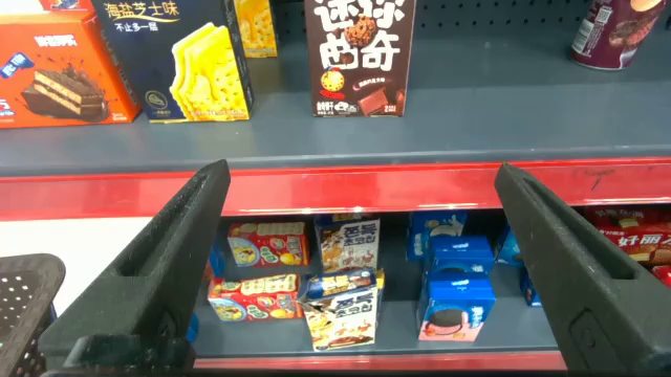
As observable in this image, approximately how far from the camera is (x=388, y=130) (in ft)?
1.076

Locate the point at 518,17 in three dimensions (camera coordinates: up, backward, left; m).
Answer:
(0.253, -0.490, -0.264)

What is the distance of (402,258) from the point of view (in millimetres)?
693

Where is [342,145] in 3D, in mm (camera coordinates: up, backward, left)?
(45, -312, -8)

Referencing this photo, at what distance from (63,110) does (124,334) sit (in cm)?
37.2

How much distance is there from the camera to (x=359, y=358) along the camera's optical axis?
1.890ft

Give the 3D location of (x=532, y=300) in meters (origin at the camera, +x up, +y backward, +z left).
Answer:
(-0.190, -0.625, -0.359)

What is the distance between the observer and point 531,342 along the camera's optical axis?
0.599m

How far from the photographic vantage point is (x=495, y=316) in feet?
2.061

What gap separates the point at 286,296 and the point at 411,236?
0.260 m

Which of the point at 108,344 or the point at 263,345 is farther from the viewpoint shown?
the point at 263,345

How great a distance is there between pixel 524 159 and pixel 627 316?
0.844 ft

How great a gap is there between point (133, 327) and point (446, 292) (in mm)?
504

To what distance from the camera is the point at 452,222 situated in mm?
615

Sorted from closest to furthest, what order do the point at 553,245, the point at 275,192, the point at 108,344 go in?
the point at 108,344
the point at 553,245
the point at 275,192

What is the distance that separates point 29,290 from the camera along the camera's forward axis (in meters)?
0.292

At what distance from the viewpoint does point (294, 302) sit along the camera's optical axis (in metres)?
0.574

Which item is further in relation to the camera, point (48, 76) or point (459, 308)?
point (459, 308)

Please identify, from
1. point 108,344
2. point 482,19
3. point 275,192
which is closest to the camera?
point 108,344

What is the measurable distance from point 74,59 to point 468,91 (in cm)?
38.6

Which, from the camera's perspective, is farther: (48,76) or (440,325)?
(440,325)

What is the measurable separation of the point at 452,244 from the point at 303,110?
14.19 inches

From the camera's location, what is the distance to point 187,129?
33.9 centimetres
